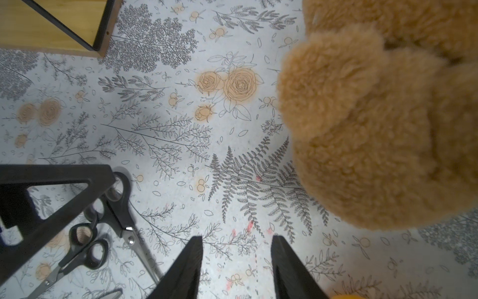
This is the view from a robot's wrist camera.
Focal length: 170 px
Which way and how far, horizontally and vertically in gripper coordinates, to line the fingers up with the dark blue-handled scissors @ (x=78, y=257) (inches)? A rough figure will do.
Move 7in to the left and 4in down.

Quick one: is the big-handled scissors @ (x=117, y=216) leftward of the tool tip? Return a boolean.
True

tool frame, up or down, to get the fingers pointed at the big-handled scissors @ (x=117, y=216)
It's down.

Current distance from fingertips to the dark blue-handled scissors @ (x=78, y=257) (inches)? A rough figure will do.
Around 9in to the dark blue-handled scissors @ (x=78, y=257).

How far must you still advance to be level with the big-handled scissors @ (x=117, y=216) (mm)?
Estimated 81mm.

